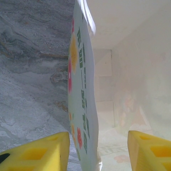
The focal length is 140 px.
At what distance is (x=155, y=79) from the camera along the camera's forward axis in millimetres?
211

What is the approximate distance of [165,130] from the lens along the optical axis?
18.9cm

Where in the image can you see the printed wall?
(83, 106)

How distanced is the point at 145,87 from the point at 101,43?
140 millimetres

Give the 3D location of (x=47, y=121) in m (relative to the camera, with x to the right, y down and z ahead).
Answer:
(-0.086, 0.082, 0.328)

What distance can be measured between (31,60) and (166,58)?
0.905 feet

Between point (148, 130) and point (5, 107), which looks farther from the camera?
point (5, 107)

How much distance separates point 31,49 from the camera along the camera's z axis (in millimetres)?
329

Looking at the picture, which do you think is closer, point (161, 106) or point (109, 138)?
point (161, 106)

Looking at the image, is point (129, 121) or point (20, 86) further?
point (20, 86)

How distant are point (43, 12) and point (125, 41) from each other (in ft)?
0.686

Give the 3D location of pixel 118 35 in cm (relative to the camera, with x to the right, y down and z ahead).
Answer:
(6.4, -9.6, 26.5)

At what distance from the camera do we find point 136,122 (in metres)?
0.265

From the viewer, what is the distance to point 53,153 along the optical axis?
0.215 ft

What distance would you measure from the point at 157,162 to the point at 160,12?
0.627 ft

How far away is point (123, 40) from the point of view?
0.279 meters

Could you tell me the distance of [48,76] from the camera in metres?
0.332

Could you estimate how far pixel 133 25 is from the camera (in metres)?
0.221
